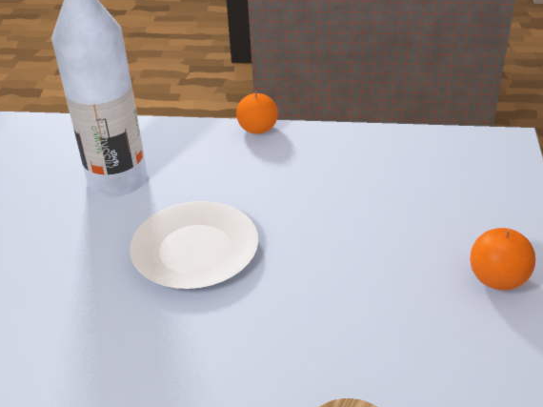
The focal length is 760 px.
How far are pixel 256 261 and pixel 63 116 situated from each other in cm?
47.9

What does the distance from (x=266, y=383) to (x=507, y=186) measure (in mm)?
470

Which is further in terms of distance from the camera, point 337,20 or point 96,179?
point 337,20

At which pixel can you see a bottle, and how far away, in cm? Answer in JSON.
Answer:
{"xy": [98, 91], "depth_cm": 97.3}

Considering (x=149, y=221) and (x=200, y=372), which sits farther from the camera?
(x=149, y=221)

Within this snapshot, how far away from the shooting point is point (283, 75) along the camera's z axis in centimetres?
235.7

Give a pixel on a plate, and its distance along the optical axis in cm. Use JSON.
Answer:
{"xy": [193, 244], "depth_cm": 99.4}

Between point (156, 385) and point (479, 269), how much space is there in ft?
1.29

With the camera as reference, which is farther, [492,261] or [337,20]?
[337,20]

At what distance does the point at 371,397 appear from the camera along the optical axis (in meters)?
0.81

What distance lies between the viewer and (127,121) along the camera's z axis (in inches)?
40.30

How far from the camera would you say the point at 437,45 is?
223.1cm

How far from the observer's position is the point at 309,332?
2.878 feet

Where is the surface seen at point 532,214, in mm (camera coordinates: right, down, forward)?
(351, 15, 1018)

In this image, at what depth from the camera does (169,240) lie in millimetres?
1002

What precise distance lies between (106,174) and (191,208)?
0.13 metres

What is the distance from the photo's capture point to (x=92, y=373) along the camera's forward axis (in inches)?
33.28

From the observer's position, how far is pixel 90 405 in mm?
813

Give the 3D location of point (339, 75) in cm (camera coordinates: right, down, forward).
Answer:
(21.0, -39.4, 233.5)
